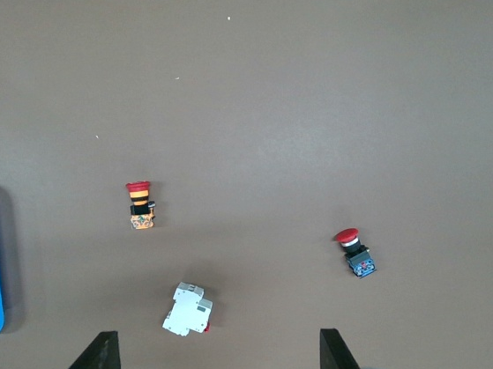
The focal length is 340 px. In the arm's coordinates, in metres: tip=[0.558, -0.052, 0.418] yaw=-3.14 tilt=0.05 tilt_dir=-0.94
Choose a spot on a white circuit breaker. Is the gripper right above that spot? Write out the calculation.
White circuit breaker: at (190, 313)
Spot straight below the gripper: (240, 228)
Gap right in the picture ≈ -0.085 m
Gap up in the picture ≈ -0.139 m
Picture right, in the arm's axes = (cos(yaw), sin(yaw)) = (cos(-3.14), sin(-3.14)) = (-1.000, -0.002)
Picture up, in the arm's axes = (-sin(yaw), cos(yaw)) = (0.002, -1.000)
Move = gap right · picture right + gap up · picture up = -0.085 · (-1.000, -0.002) + (-0.139) · (0.002, -1.000) = (0.085, 0.139) m
Goal = tip + move = (0.558, -0.052) + (0.085, 0.139) = (0.643, 0.087) m
Length of the move = √(0.085² + 0.139²) = 0.163 m
Lined up (within 0.02 m)? 0.163 ≥ 0.02, so no
